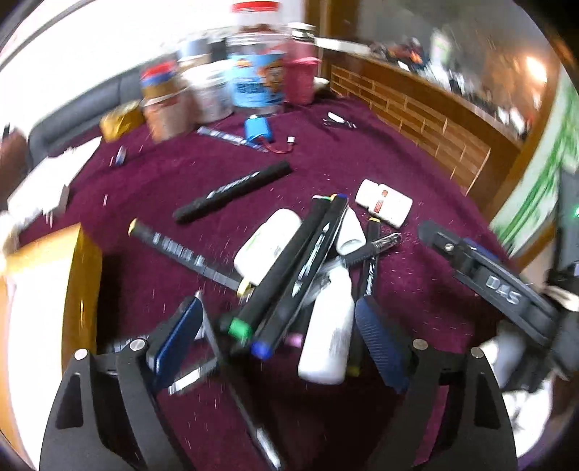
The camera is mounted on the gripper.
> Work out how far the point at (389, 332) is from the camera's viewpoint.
~7.5 cm.
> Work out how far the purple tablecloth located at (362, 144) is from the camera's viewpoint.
~30.7 cm.
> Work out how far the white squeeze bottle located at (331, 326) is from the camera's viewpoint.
~13.1 cm.
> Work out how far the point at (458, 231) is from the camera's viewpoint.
~21.1 cm.
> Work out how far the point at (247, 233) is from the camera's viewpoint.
~20.5 cm.
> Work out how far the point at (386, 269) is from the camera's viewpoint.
~18.3 cm.
